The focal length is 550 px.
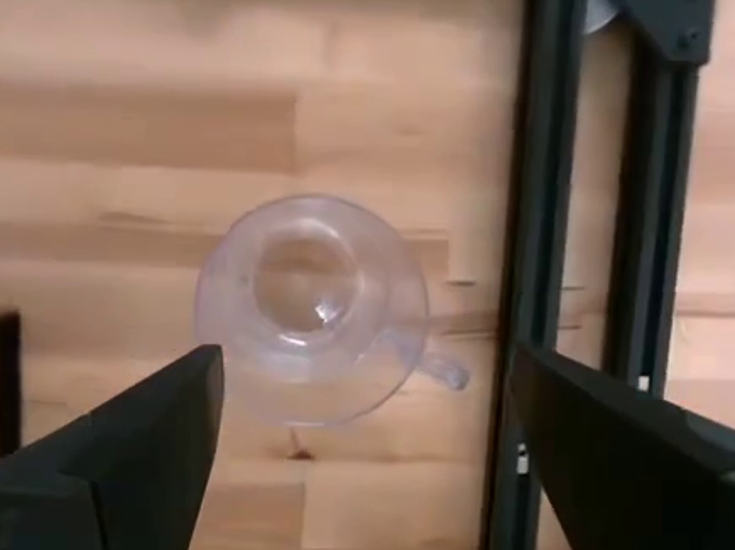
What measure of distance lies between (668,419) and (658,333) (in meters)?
0.21

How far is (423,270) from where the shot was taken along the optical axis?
26.3cm

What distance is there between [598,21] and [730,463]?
24.2 cm

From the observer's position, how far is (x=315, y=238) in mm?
252

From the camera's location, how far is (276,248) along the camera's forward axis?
0.25m

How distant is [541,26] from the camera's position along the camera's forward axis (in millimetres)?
252

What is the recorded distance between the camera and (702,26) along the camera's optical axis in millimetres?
253

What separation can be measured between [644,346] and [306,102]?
0.20 metres

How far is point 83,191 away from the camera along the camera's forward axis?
232 mm

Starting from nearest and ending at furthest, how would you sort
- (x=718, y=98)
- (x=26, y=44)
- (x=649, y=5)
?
(x=26, y=44) → (x=649, y=5) → (x=718, y=98)

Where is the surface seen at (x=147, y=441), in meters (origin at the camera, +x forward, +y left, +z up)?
(0.068, 0.028, -0.021)

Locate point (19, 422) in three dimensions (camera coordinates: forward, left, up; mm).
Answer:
(236, 159, -68)

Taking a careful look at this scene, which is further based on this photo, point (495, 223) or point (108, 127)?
point (495, 223)

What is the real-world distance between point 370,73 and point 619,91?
0.12m

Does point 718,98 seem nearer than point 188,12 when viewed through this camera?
No

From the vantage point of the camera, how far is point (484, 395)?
10.81 inches

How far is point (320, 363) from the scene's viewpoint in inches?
10.17

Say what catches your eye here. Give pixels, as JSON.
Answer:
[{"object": "clear glass mug", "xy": [311, 311]}]
